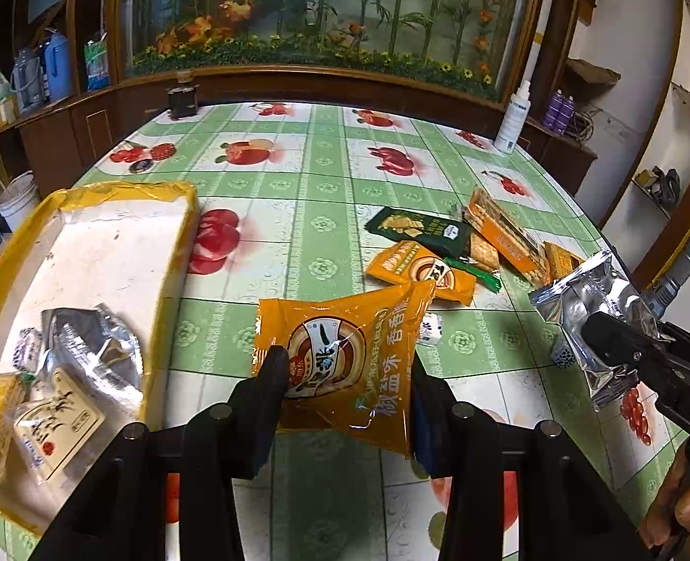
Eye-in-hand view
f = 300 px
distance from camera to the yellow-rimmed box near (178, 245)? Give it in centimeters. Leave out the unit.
18.9

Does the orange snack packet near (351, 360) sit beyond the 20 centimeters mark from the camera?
no

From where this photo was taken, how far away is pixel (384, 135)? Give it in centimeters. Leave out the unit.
47.7

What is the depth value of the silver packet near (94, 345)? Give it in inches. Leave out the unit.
5.6

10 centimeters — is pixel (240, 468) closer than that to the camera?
yes

